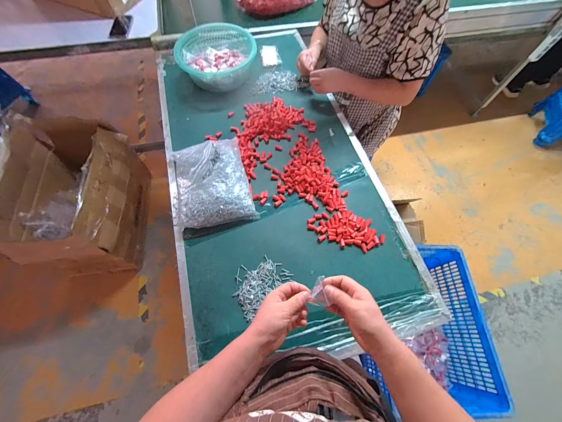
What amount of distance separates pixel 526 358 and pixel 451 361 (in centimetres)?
57.4

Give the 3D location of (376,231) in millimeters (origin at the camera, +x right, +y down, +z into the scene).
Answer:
(261, 56, 669)

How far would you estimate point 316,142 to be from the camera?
79.7cm

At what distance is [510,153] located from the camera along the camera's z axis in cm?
179.9

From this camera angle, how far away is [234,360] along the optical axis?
14.43 inches

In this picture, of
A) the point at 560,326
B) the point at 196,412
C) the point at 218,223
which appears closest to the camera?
the point at 196,412

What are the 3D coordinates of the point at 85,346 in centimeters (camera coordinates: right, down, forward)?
(-94.6, 65.6, 118.7)

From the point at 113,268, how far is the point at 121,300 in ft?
0.619

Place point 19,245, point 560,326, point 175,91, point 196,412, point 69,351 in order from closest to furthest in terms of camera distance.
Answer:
point 196,412
point 175,91
point 19,245
point 69,351
point 560,326

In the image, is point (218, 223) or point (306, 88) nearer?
point (218, 223)

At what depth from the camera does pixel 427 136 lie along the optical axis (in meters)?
1.830

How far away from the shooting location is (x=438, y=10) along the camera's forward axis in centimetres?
67.1

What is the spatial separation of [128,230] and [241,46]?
3.232 feet

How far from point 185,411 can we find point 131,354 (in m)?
1.127

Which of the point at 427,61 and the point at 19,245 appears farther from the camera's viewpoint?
the point at 19,245

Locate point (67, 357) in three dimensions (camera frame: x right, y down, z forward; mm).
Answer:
(-1017, 699, 1169)

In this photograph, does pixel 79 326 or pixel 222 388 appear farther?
pixel 79 326

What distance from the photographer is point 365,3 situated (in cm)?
76.0

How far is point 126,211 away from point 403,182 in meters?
1.647

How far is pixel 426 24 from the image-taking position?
0.692 metres

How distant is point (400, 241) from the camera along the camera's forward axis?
65.9 centimetres

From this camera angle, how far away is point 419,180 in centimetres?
165.8

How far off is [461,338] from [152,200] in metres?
1.784
